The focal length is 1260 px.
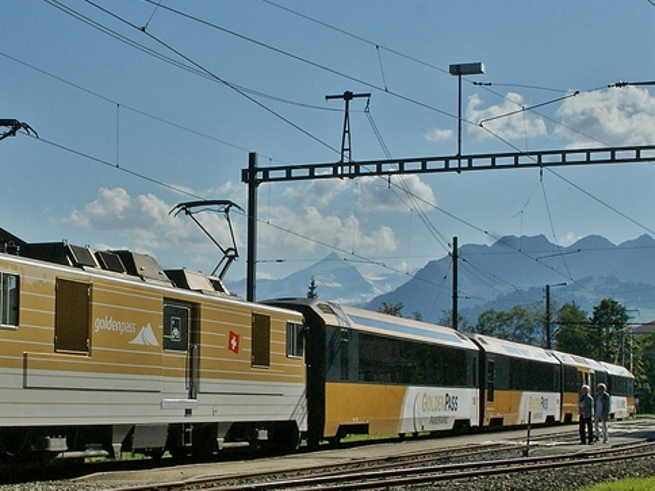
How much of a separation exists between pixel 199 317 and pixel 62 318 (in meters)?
4.62

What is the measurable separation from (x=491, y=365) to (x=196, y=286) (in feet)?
64.5

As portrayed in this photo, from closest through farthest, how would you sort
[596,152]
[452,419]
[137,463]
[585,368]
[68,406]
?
[68,406] → [137,463] → [596,152] → [452,419] → [585,368]

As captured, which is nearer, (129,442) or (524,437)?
(129,442)

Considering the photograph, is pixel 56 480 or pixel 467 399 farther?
pixel 467 399

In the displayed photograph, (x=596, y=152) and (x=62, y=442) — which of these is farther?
(x=596, y=152)

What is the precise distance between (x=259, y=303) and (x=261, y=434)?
288cm

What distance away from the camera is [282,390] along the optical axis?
1063 inches

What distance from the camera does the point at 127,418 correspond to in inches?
806

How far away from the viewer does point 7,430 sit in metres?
17.8

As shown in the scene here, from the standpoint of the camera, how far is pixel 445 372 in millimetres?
36815

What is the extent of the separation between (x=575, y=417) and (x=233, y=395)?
106 feet

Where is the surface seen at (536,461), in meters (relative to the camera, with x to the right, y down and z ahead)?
(3.92, 4.09, 24.28)

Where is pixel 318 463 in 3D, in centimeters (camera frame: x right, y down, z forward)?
(-19, 416, 2414)

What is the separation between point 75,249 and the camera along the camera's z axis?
19760 millimetres

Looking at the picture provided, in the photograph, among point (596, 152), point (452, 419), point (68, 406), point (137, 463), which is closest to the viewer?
point (68, 406)

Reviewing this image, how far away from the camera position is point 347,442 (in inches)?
1354

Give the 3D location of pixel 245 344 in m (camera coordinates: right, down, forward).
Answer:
(-1.64, 1.96, 24.96)

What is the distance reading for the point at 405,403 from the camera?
33933mm

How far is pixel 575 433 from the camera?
44.3 meters

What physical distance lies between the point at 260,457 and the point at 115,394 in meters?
7.08

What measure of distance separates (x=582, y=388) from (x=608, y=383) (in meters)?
8.80

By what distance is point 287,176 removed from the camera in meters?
31.4
